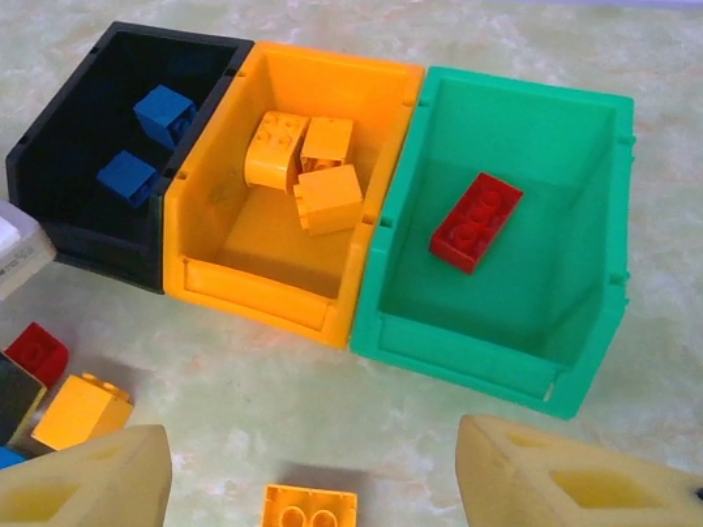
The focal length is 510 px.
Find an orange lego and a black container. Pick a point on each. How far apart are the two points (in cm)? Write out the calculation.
Orange lego: at (308, 525), depth ≈ 25.5 cm
Black container: at (58, 159), depth ≈ 35.8 cm
Difference across the image ≈ 26.8 cm
Depth difference = 35.8 - 25.5 = 10.3 cm
Total distance = sqrt(difference across the image^2 + depth difference^2) = sqrt(26.8^2 + 10.3^2) = 28.7 cm
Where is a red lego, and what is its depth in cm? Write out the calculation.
Position in the image: (478, 222)
Opposite edges: (454, 207), (496, 235)
Apparent span = sqrt((496 - 454)^2 + (235 - 207)^2) = 50 px
Physical span ≈ 3.3 cm
Distance from the camera = focal length * physical span / apparent span = 510 * 3.3 / 50 = 33.7 cm
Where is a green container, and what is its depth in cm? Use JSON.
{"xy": [494, 363], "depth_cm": 26.4}
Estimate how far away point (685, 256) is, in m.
0.323
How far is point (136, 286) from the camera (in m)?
0.331
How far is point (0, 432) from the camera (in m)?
0.268
